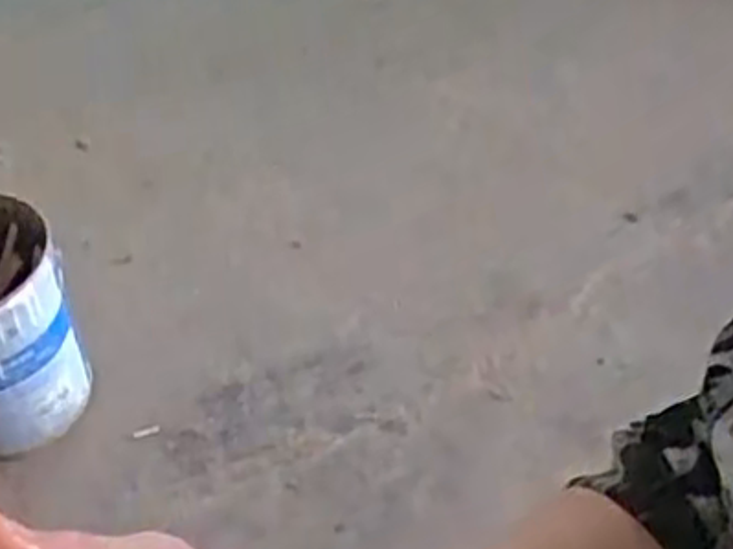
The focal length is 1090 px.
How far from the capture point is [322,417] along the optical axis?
5.760 feet

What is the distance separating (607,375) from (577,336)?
3.52 inches

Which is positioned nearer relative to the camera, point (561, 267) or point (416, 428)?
point (416, 428)

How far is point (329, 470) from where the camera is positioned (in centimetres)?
166.4

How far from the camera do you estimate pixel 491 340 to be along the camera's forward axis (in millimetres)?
1829

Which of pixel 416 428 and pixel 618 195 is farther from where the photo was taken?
pixel 618 195

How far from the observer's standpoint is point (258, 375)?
5.903 feet

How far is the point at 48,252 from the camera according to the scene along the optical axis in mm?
1630

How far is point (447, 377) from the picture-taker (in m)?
1.777

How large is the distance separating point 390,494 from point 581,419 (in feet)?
1.118

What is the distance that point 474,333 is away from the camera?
1825mm

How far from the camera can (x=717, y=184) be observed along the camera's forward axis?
6.554 ft

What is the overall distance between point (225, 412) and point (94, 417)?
22.7 centimetres

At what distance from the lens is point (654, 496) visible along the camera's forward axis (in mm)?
371

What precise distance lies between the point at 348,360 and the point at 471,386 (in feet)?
0.697

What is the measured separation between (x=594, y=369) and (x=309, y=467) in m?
0.493

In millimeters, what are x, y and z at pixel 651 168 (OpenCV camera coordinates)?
(500, -189, 1982)

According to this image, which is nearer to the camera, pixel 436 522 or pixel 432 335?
pixel 436 522

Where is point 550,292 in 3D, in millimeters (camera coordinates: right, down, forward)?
(307, 31, 1879)

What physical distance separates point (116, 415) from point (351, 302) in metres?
0.443

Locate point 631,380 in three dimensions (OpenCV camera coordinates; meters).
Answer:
(0.424, 0.172, 1.816)
